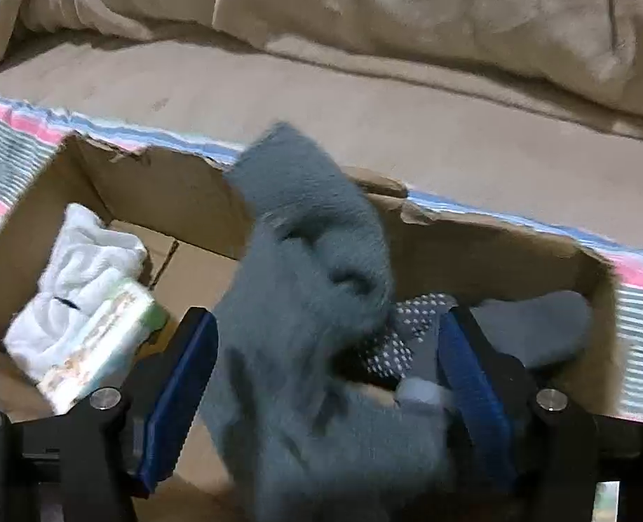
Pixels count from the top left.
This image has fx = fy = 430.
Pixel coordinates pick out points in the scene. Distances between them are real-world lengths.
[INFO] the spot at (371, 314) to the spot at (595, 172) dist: 218 millimetres
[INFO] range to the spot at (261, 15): 324 millimetres
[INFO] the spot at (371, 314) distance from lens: 133 millimetres
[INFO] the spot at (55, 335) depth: 172 millimetres
